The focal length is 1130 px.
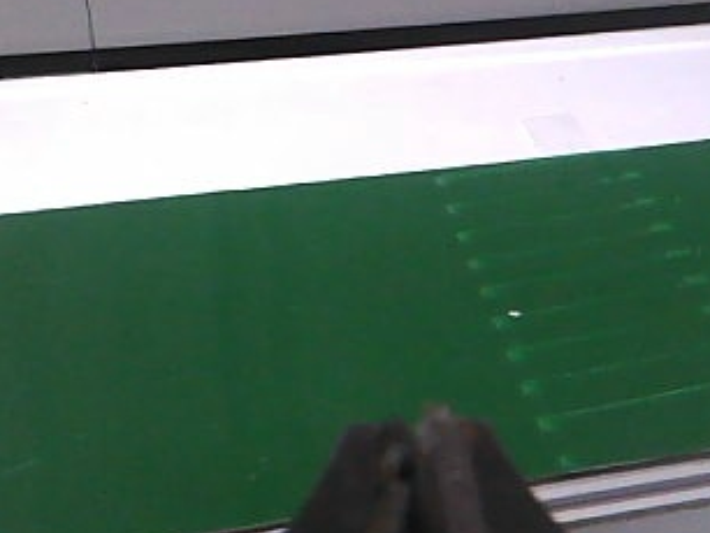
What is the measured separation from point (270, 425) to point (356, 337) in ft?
0.148

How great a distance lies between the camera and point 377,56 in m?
0.622

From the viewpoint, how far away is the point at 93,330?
0.373 m

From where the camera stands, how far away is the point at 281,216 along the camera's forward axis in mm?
416

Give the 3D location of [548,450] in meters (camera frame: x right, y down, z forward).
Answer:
(0.058, 0.055, 0.338)

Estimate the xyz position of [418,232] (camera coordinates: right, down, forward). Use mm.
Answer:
(23, -12, 412)

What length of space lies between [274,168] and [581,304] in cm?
20.8

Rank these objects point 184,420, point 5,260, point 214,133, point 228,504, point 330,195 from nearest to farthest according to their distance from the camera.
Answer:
point 228,504 → point 184,420 → point 5,260 → point 330,195 → point 214,133

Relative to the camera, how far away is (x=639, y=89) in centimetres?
60.2

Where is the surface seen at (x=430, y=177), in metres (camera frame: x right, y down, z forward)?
(0.029, -0.034, 0.436)

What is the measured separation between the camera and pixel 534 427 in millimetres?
345

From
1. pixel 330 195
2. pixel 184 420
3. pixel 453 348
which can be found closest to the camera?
pixel 184 420

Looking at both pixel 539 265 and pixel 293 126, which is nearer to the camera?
pixel 539 265

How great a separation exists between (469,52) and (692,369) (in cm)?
31.0

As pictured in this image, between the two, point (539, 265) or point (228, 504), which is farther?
point (539, 265)

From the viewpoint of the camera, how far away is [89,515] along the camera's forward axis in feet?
1.050

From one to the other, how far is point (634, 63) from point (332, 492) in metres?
0.559

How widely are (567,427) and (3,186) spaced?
12.04 inches

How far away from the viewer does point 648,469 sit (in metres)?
0.336

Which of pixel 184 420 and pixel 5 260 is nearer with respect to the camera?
pixel 184 420

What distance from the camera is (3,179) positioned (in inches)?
21.11

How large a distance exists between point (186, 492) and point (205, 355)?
0.173 ft

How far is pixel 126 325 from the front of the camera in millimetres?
374
